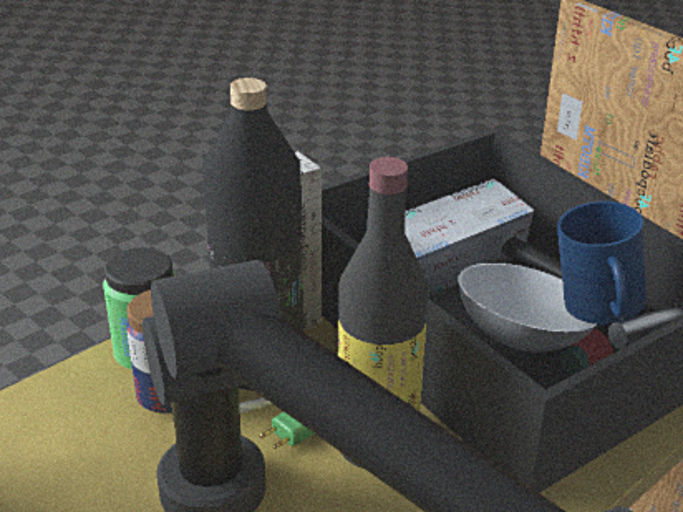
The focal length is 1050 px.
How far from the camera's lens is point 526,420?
2.974ft

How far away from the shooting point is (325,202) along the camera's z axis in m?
1.168

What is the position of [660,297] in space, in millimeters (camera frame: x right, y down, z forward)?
(349, 45, 1125)

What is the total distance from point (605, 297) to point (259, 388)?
425 millimetres

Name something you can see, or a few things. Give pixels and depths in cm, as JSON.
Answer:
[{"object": "mug", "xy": [605, 265], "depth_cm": 99.5}, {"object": "bottle", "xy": [385, 292], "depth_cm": 86.6}, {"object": "bowl", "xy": [521, 304], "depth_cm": 113.2}]

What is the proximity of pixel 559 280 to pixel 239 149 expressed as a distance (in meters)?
0.397

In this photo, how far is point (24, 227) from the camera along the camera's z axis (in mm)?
2673

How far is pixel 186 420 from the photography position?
2.862ft

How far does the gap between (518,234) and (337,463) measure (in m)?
0.393

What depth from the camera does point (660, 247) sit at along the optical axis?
1.102 meters

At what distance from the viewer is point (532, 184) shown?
4.088 feet

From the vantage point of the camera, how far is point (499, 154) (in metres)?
1.281

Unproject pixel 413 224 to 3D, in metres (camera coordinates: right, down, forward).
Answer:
(0.081, -0.035, 1.182)

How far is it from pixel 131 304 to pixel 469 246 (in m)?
0.388

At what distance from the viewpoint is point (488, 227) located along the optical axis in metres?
1.188
